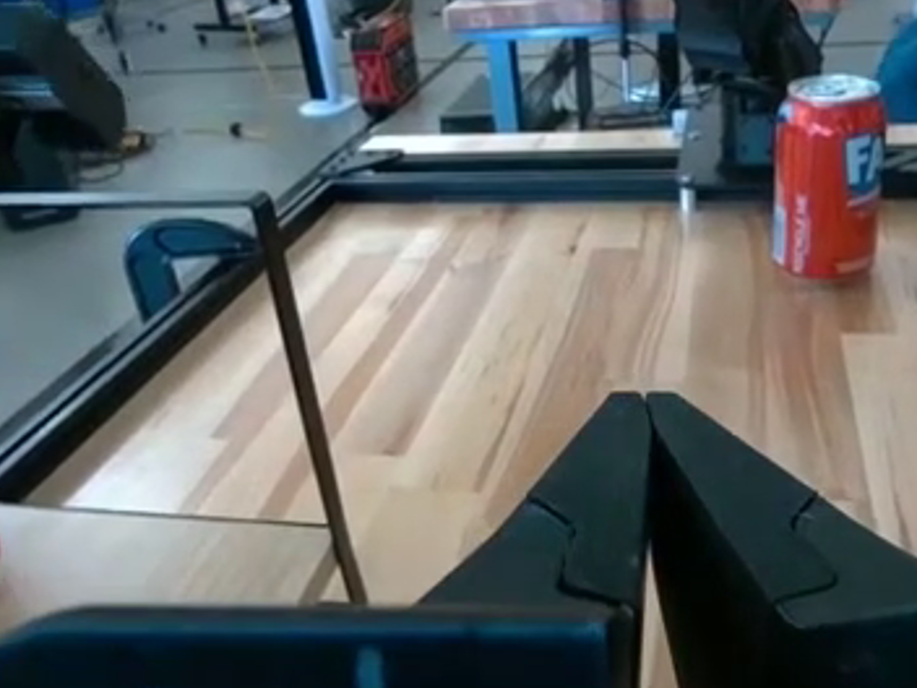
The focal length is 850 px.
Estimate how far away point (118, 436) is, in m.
0.464
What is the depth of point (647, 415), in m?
0.097
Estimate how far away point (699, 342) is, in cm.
50.0
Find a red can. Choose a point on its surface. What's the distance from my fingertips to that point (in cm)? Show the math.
Where the fingertips would meet: at (649, 434), depth ≈ 11.0 cm
Red can: at (829, 139), depth ≈ 49.9 cm
Forward = object depth - fingertip depth = 49.9 - 11.0 = 38.9 cm
Right of the fingertips ≈ 14.3 cm
Down from the fingertips ≈ -10.6 cm
Total distance = sqrt(forward^2 + right^2 + down^2) = sqrt(38.9^2 + 14.3^2 + (-10.6)^2) = 42.8 cm
